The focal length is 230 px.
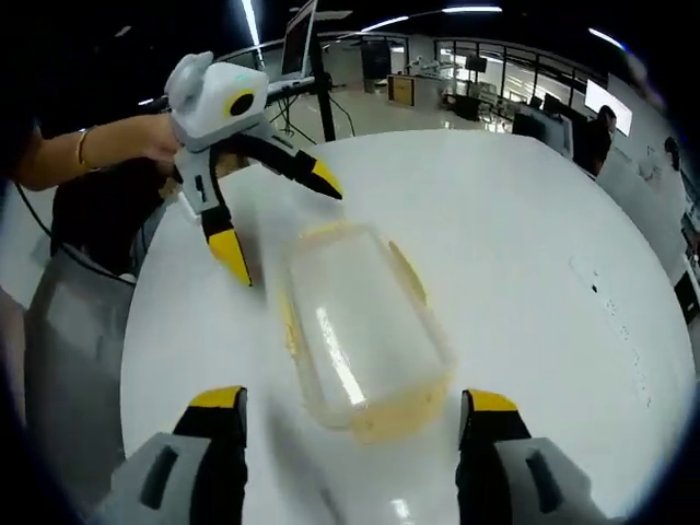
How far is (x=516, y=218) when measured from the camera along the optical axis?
24.3cm

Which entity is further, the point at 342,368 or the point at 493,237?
the point at 493,237

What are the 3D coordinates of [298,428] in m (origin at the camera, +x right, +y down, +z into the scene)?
(-0.037, 0.102, 0.131)

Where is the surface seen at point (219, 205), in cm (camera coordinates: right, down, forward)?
(-10.5, -5.9, 15.3)

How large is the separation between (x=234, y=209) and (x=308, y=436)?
0.309 metres

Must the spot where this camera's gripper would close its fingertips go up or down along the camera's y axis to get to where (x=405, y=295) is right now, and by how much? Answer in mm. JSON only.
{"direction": "up", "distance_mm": 42}

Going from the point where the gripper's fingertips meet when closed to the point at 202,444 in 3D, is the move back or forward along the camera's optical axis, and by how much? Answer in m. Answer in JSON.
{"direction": "back", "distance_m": 0.077}

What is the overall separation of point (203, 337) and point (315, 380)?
11.6 cm

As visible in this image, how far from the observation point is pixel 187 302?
202 mm

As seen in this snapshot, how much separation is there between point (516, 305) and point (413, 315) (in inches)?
4.02

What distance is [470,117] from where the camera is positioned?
2.933m

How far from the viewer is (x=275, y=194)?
0.309m

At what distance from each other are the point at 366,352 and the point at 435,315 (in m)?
0.063

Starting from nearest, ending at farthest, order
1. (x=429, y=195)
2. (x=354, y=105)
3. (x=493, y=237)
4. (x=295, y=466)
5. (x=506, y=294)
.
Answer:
(x=295, y=466) → (x=506, y=294) → (x=493, y=237) → (x=429, y=195) → (x=354, y=105)

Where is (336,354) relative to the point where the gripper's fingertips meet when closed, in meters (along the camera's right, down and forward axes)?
(-0.023, 0.000, 0.035)

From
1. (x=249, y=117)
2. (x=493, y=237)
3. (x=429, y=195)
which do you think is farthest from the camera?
(x=429, y=195)

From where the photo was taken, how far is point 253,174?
14.53 inches

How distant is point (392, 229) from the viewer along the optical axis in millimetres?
239

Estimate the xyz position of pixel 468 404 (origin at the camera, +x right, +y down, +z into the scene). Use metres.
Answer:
(0.052, 0.055, 0.082)

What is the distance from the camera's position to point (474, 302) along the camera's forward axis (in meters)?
0.178

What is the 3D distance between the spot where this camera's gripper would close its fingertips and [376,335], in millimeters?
45

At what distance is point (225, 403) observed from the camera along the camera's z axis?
0.260ft

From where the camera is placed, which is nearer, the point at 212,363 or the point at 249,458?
the point at 249,458

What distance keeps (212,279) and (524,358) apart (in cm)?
31.0

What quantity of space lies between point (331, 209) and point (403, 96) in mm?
4786

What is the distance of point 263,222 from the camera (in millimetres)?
268

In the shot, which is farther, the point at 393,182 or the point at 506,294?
the point at 393,182
